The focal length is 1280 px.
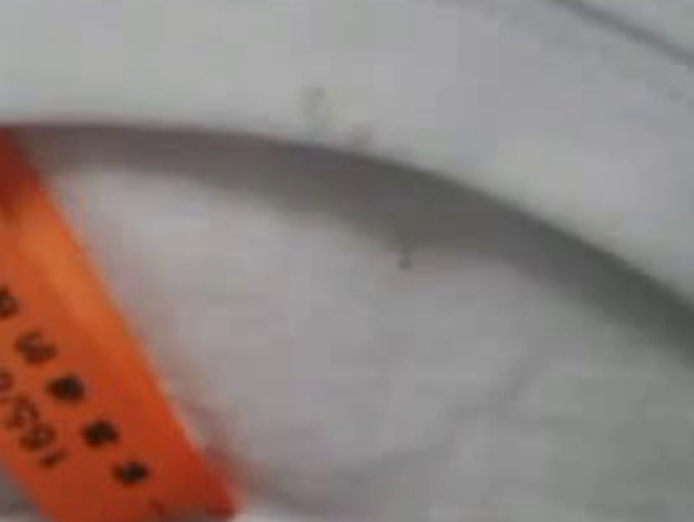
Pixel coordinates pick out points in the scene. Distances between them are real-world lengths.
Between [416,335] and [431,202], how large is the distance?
0.012 meters

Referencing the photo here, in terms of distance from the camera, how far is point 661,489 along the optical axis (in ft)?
0.402

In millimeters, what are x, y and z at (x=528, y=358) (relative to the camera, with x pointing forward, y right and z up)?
(119, 16, -9)

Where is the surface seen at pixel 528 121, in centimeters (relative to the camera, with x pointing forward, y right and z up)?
(11.3, 1.5, 1.2)

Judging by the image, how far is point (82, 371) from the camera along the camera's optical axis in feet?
0.365

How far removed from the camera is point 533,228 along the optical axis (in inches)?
4.57

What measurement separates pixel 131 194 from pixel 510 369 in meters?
0.038

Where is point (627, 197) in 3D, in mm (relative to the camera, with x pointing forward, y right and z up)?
(115, 24, 5)

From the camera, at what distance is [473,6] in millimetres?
112

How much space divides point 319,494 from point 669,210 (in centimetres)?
4.1

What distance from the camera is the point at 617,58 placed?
0.114 m

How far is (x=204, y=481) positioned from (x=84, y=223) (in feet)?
0.086

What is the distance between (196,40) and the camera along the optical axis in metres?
0.108

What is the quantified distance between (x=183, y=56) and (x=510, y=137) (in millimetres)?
29

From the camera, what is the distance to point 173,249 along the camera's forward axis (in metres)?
0.116

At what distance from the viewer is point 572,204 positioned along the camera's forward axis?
0.115 m

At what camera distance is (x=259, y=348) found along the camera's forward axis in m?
0.118
